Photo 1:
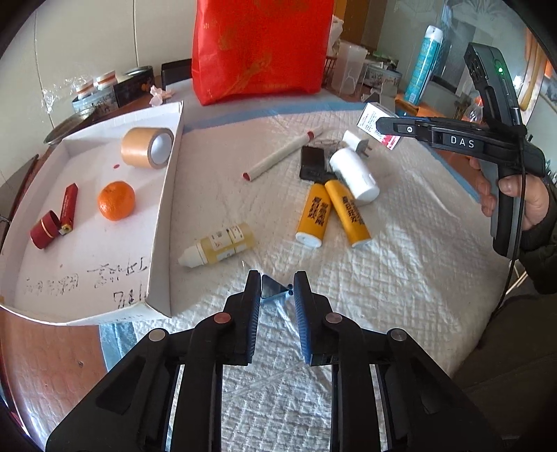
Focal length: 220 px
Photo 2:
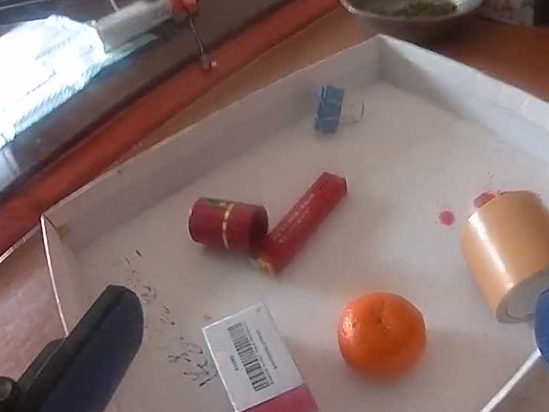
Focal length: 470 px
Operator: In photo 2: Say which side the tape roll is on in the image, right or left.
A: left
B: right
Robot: B
